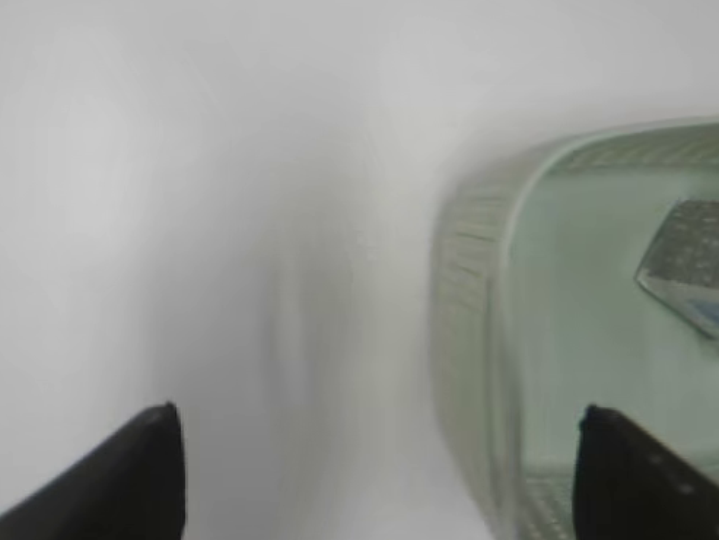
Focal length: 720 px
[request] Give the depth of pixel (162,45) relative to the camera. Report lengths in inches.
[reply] 10.5
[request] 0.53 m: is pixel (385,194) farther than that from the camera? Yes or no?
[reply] no
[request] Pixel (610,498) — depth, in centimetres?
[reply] 10.4
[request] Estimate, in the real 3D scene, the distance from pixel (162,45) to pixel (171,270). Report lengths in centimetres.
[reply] 8.4
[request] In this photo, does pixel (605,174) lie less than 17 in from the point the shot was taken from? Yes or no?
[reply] yes
